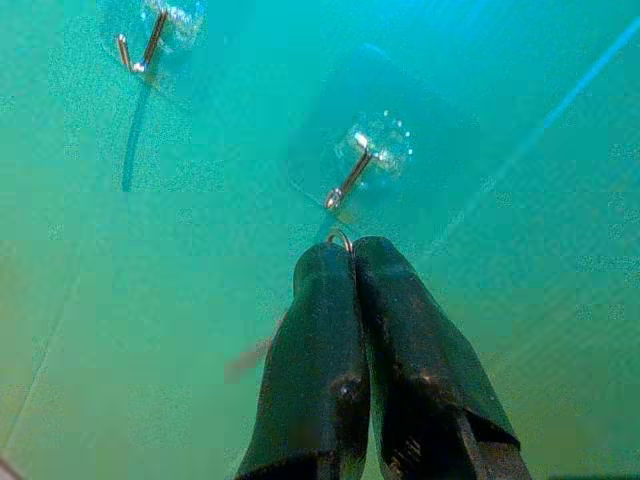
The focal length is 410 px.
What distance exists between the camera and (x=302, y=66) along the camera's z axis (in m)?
0.14

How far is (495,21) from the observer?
120 mm

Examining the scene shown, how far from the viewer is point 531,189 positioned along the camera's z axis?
0.440 ft

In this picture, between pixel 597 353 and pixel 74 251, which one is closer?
pixel 597 353

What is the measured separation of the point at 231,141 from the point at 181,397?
0.421 ft

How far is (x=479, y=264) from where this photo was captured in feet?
0.48

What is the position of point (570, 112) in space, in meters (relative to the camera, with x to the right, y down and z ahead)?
(0.076, -0.038, 0.123)

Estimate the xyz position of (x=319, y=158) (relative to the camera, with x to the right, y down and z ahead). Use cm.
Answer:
(0.0, -2.8, 14.9)

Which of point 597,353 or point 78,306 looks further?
point 78,306

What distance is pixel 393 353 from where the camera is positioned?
0.06 meters

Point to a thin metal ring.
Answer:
(339, 237)

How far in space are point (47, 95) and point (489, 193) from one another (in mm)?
185

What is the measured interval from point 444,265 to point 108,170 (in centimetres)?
14.6

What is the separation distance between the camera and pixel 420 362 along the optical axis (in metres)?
0.06

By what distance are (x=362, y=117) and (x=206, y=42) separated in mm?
64

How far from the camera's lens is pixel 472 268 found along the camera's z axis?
14.7 cm

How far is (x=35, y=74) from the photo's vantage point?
0.17 meters

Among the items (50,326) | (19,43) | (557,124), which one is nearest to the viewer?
(557,124)
